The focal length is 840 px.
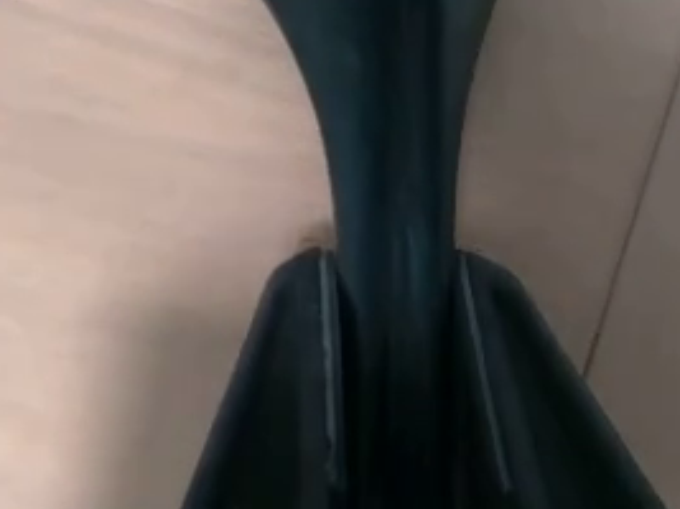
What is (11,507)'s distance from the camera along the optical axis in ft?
0.40

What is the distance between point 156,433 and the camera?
12.4 centimetres

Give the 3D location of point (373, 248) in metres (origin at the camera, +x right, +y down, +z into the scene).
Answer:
(0.005, -0.001, 0.120)

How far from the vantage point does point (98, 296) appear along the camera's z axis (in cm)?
13.2

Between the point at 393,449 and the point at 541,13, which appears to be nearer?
the point at 393,449

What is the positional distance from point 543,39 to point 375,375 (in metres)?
0.07

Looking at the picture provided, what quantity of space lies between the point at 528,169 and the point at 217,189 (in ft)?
0.17

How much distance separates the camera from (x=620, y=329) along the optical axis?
12.7cm

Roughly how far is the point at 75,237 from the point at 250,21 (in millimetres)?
50

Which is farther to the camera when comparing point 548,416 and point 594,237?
point 594,237

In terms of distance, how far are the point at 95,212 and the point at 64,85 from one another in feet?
0.09

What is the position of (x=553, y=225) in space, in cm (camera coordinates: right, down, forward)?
(3.4, -0.5, 13.4)

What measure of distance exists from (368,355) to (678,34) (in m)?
0.08

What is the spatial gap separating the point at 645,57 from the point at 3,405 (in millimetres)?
120

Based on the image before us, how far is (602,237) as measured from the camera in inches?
5.24

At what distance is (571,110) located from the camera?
14.1 cm

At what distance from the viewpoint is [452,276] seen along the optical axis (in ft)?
0.40

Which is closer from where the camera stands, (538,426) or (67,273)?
(538,426)

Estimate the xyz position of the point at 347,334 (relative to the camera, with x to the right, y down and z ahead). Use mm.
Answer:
(1, 11, 116)

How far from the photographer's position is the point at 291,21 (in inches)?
5.40

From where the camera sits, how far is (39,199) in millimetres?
139
